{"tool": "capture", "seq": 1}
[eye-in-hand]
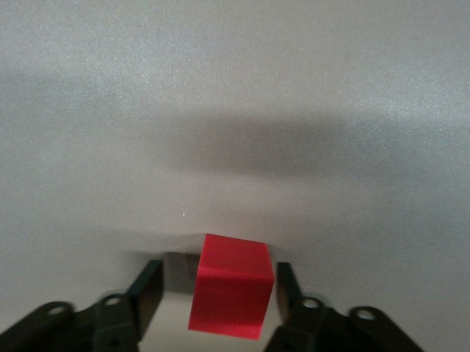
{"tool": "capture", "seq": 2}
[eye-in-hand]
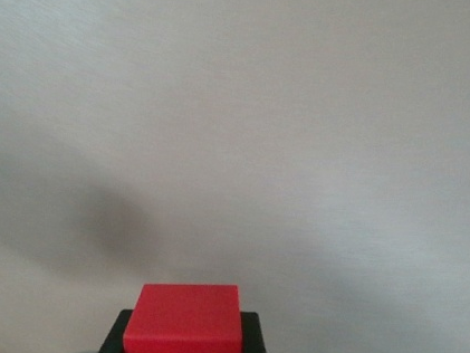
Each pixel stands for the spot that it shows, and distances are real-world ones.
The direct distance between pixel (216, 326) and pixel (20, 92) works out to 4.9 inches.
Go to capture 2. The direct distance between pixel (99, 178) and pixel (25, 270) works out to 2.1 inches.
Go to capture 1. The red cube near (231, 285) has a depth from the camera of 5.1 inches.
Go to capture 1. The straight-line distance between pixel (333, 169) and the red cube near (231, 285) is 2.9 inches.
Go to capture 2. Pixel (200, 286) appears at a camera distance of 6.3 inches.
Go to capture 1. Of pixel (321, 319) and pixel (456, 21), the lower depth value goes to pixel (321, 319).
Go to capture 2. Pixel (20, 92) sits 7.0 inches from the camera.
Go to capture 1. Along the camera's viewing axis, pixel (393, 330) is 3.8 inches out.
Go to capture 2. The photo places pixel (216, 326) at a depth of 5.2 inches.
